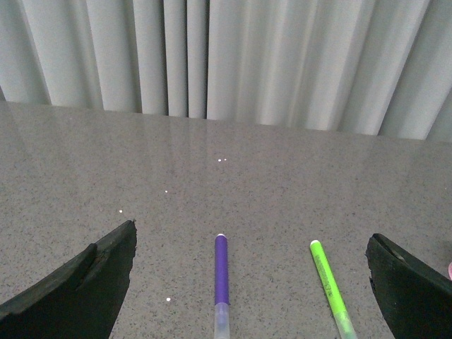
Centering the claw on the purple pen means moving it 13 mm left and 194 mm down.
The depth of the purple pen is 313 mm.
